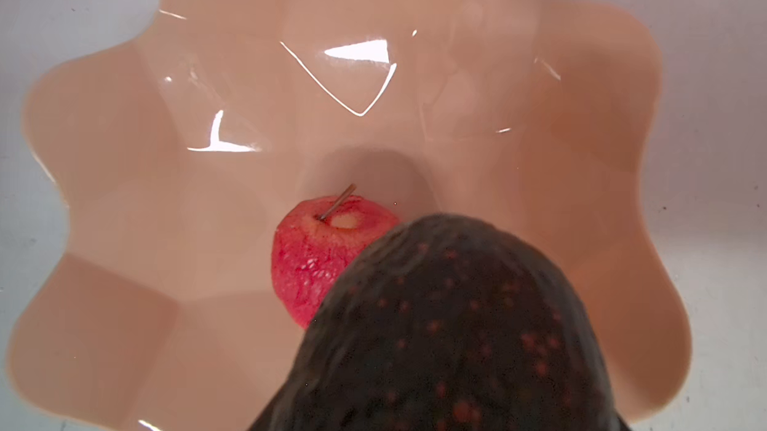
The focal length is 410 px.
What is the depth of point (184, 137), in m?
0.200
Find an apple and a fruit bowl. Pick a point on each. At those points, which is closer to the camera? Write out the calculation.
Apple: pixel (310, 270), depth ~ 15.9 cm
Fruit bowl: pixel (219, 8), depth ~ 18.5 cm
Comparison: 15.9 < 18.5
Closer: apple
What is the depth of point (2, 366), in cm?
22.9
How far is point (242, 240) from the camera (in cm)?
20.5
